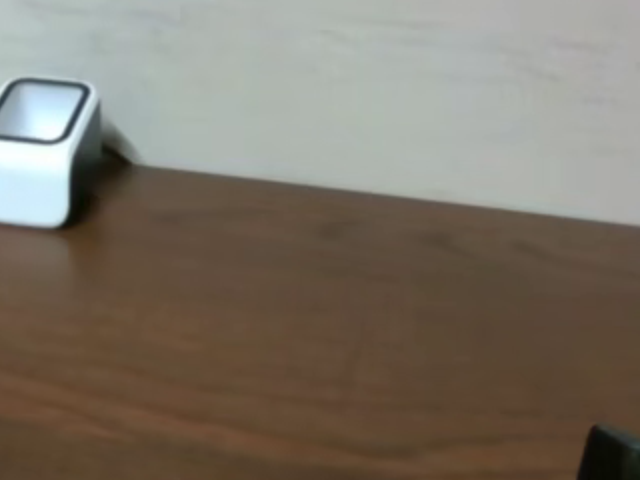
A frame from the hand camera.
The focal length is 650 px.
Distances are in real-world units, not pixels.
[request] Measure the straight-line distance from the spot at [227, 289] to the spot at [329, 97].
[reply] approx. 21.2 centimeters
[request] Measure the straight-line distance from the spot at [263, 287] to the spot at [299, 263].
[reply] approx. 4.4 centimeters
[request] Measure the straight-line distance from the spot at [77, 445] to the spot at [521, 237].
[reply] approx. 39.8 centimeters
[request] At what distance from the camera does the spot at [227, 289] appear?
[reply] approx. 43.9 centimeters
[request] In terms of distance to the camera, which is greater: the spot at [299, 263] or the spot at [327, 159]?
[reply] the spot at [327, 159]
